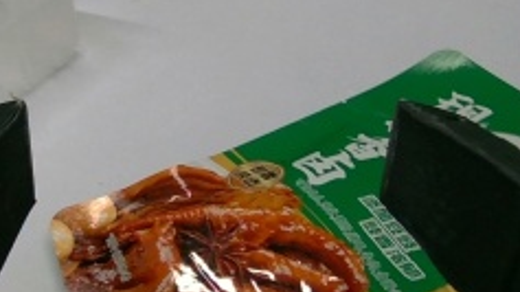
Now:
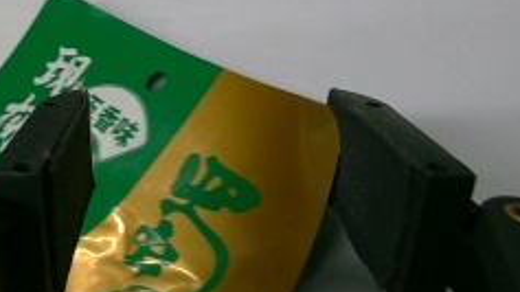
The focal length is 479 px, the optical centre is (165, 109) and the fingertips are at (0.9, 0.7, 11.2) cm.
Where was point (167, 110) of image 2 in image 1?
out of view
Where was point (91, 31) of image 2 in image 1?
[489, 90]
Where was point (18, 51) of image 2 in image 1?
[400, 78]
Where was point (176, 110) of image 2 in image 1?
out of view
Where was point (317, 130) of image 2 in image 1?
out of view
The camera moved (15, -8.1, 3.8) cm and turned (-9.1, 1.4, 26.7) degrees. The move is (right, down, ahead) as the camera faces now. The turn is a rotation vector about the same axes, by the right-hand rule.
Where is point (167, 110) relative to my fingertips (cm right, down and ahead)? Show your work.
In image 1: out of view, so can't triangulate
Depth by eye ≈ 14.5 cm
Right of the camera = (x − centre x) × depth ÷ focal length = (167 − 165) × 14.5 ÷ 479 = 0.1 cm
Down from the camera = (y − centre y) × depth ÷ focal length = (110 − 109) × 14.5 ÷ 479 = 0.0 cm
Offset = (right, down, depth) − fingertips = (0.1, 0.0, 14.5) − (0.9, 0.7, 11.2) = (-0.8, -0.7, 3.3) cm
Between the fingers? no
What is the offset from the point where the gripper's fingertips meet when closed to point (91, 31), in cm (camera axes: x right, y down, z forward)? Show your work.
In image 1: (489, 90)
Lens distortion: small
With the camera's turn undone = (489, 90) rotated by (9.1, -1.4, -26.7) degrees = (425, -130)
Disparity in x = 425 − 91 = 334 px
Pixels from centre = 425 − 165 = 260 px
Depth = (focal length × move right − pixels from centre × move ahead) ÷ disparity = (479 × 15 − 260 × 3.8) ÷ 334 = (7185 − 988) ÷ 334 = 6197 ÷ 334 = 18.6 cm
Right of the camera = (x − centre x) × depth ÷ focal length = (91 − 165) × 18.6 ÷ 479 = -2.9 cm
Down from the camera = (y − centre y) × depth ÷ focal length = (31 − 109) × 18.6 ÷ 479 = -3.0 cm
Offset = (right, down, depth) − fingertips = (-2.9, -3.0, 18.6) − (0.9, 0.7, 11.2) = (-3.8, -3.7, 7.4) cm
Between the fingers? no
